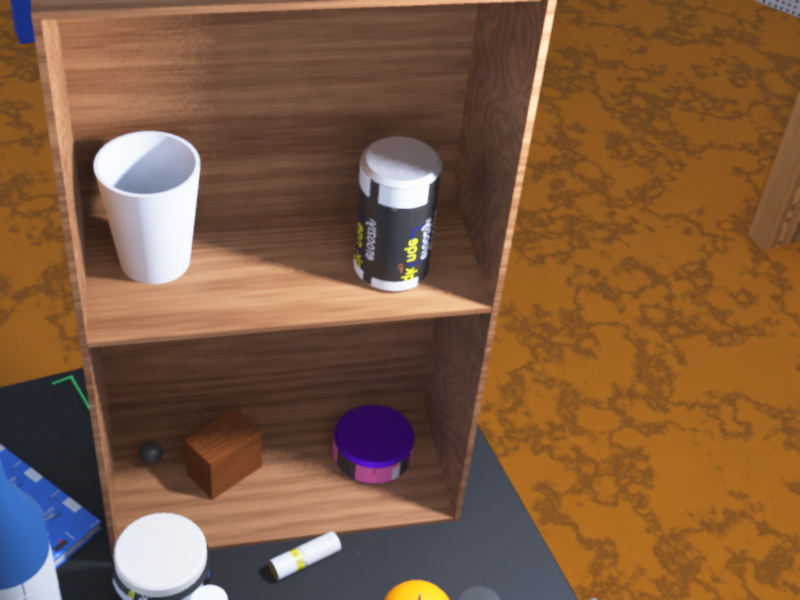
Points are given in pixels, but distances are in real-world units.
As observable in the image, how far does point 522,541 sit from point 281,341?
0.32 metres

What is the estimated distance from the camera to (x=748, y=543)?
7.153ft

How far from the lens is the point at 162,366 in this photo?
1282 mm

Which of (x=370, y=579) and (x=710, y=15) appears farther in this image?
(x=710, y=15)

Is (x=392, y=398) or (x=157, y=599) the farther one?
(x=392, y=398)

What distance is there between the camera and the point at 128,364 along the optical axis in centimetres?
127.1

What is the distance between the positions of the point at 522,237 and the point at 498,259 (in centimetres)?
166.2

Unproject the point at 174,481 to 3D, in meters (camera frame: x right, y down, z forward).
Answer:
(-0.232, 0.187, 1.304)

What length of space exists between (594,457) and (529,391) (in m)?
0.18

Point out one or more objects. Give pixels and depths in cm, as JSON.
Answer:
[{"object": "jar", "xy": [160, 559], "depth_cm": 112.5}, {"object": "can", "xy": [373, 444], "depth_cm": 131.4}]

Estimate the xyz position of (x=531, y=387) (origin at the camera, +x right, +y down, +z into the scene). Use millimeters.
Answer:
(249, 166, 2398)

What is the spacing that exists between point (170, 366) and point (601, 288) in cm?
147.6

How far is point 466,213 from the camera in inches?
45.07

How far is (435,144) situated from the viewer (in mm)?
1146

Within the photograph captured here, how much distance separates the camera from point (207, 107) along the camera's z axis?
106.9 cm

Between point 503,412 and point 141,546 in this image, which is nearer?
point 141,546

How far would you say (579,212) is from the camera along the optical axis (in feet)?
9.10

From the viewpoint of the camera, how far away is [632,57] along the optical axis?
322.6 centimetres
